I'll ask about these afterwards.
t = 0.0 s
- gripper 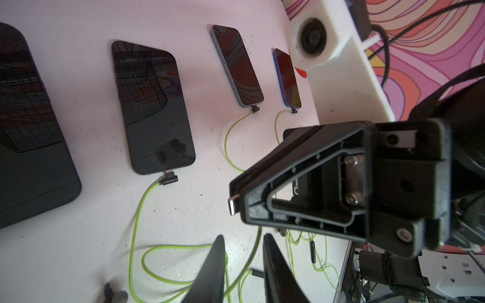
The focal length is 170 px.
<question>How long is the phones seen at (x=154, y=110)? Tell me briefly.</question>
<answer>0.150 m end to end.</answer>
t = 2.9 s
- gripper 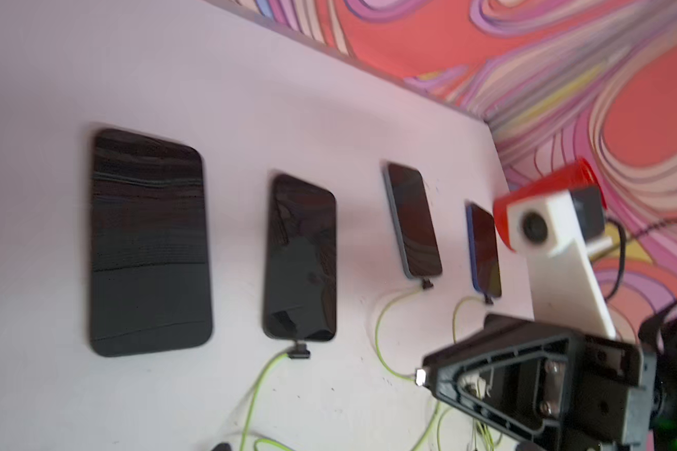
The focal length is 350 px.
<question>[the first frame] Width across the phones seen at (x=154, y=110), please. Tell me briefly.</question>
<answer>Close to 0.074 m.</answer>
